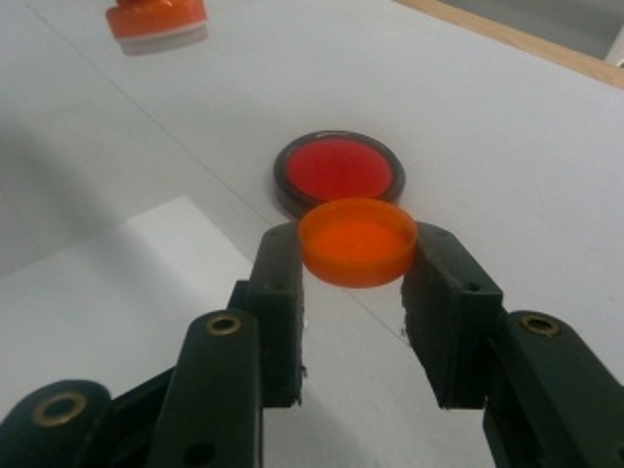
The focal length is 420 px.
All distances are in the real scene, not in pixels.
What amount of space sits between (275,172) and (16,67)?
231 millimetres

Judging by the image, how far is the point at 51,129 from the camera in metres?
0.26

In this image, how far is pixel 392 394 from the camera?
0.15 meters

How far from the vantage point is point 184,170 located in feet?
0.77

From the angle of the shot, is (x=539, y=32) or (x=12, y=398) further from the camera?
(x=539, y=32)

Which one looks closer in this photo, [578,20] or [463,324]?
[463,324]

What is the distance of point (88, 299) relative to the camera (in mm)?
175

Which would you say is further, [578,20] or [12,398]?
[578,20]

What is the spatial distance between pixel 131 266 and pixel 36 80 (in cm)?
19.6

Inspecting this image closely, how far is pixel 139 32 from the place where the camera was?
0.348 ft

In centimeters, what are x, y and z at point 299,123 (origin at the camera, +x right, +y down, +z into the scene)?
(-0.8, -7.0, 27.0)

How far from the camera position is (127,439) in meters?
0.06

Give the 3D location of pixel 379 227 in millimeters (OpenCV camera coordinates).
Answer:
(18, -2, 110)

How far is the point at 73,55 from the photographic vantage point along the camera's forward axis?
1.052 feet

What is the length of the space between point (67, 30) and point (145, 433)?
0.39 metres

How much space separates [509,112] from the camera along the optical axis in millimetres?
291

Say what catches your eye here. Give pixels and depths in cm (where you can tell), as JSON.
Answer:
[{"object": "disc", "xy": [340, 168], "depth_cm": 22.1}, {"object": "orange cap", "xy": [355, 240]}]

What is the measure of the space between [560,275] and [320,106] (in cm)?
17.7
